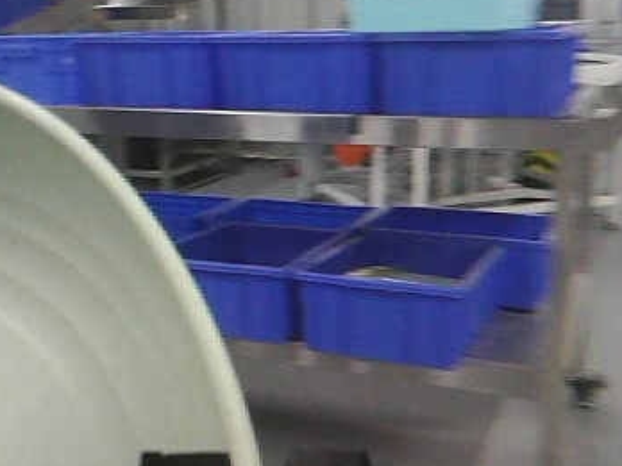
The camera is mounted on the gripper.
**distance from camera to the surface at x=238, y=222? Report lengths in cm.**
Depth: 217.6 cm.

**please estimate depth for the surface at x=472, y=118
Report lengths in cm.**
Somewhere near 150.3 cm.

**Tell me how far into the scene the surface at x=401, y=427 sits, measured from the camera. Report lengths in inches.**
Somewhere near 90.9 in.

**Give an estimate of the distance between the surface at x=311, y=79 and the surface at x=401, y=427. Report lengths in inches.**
That's roughly 42.6 in.

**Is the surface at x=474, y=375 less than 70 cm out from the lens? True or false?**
False.

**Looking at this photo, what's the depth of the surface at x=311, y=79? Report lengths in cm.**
160.2 cm or so.

